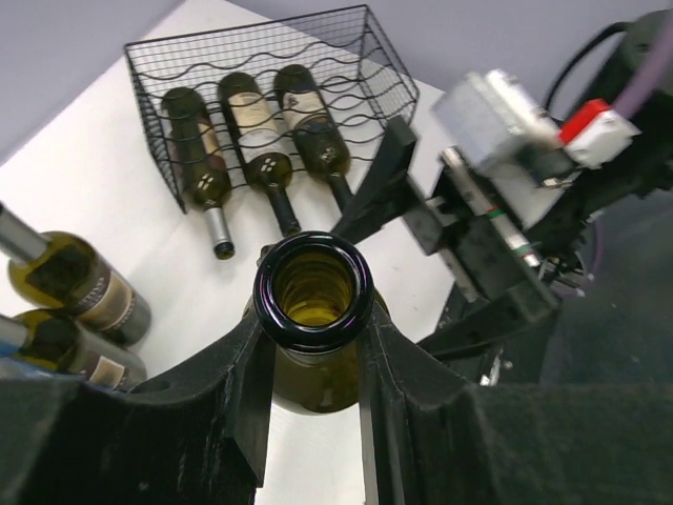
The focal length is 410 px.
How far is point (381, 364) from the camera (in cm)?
8.7
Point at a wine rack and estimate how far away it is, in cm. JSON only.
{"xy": [342, 44], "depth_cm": 82.0}
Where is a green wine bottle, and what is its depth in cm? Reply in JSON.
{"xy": [192, 139], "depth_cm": 59.0}
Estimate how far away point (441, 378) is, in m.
0.08
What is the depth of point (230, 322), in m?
0.56
